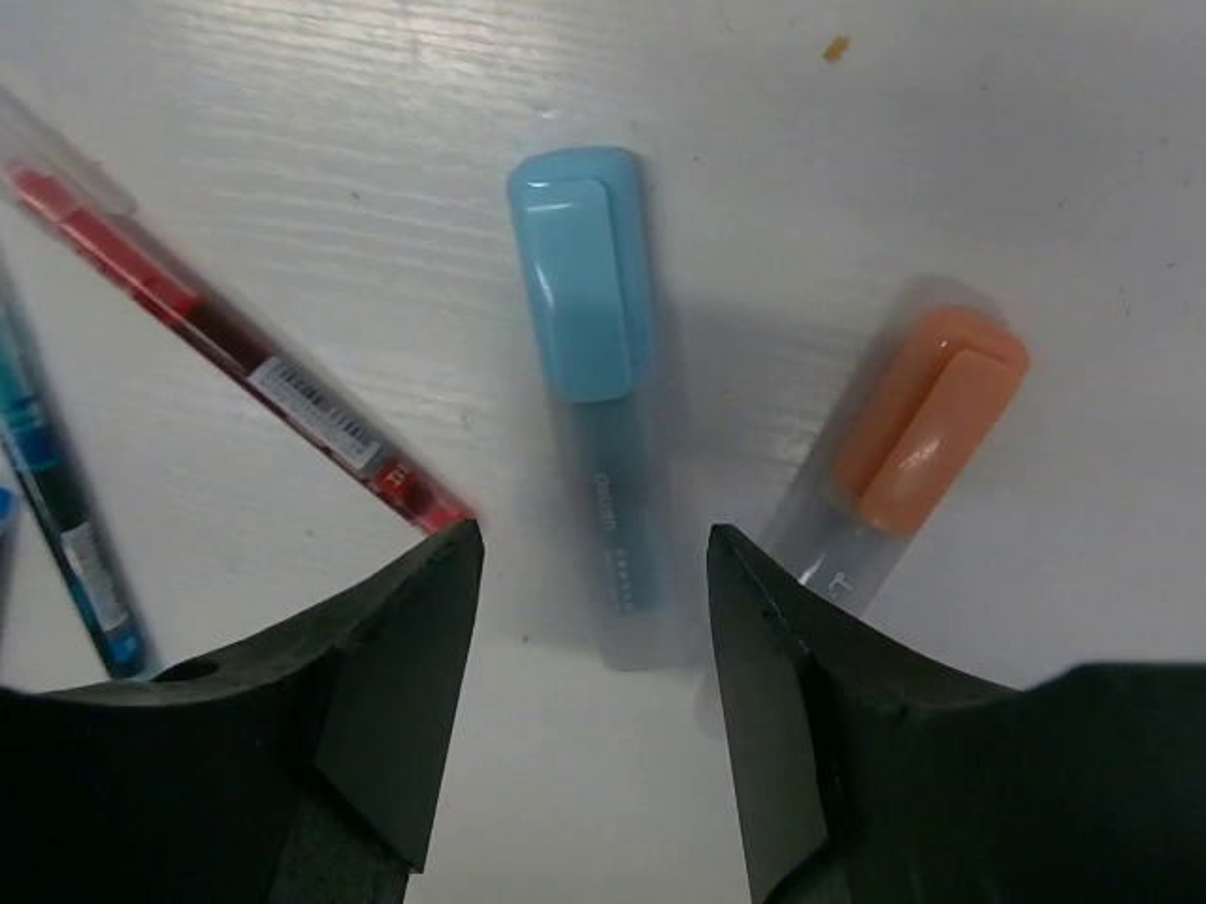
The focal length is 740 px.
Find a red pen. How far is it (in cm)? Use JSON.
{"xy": [51, 179], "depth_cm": 14.5}
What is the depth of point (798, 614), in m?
0.095
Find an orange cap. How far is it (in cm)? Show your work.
Position in the image: (961, 366)
Edge pixels: (867, 520), (988, 320)
Span in the image = sqrt((988 - 867)^2 + (520 - 320)^2) = 234 px
Actual span: about 4.6 cm
Distance = focal length * actual span / span in the image = 740 * 4.6 / 234 = 14.5 cm
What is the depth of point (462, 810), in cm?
21.9
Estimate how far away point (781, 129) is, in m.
0.136
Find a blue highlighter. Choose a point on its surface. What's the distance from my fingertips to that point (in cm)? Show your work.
Where the fingertips would meet: pixel (590, 541), depth: about 14.9 cm
Blue highlighter: pixel (575, 198), depth: about 13.3 cm
Ahead = object depth - fingertip depth = 13.3 - 14.9 = -1.6 cm
Right of the fingertips: about -0.2 cm
Down from the fingertips: about -6.4 cm
Total distance = sqrt(ahead^2 + right^2 + down^2) = sqrt((-1.6)^2 + (-0.2)^2 + (-6.4)^2) = 6.6 cm
